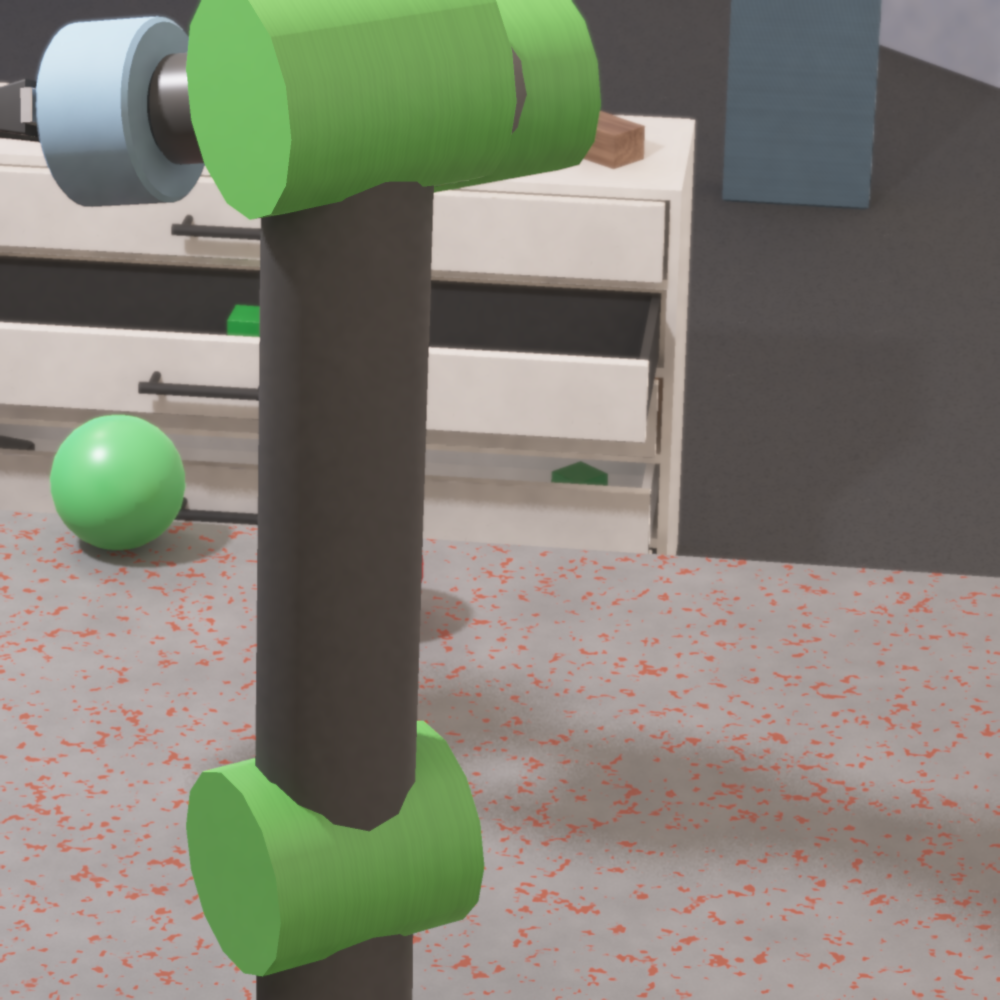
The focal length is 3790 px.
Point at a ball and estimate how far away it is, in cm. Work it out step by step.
Location: (117, 482)
Endpoints: (50, 482), (184, 482)
Apparent span = 184 - 50 = 134 px
True span: about 7.3 cm
Depth = focal length * true span / apparent span = 3790 * 7.3 / 134 = 206.5 cm
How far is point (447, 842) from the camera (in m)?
1.493
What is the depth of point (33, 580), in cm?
205.8
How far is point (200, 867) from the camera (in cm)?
152.3
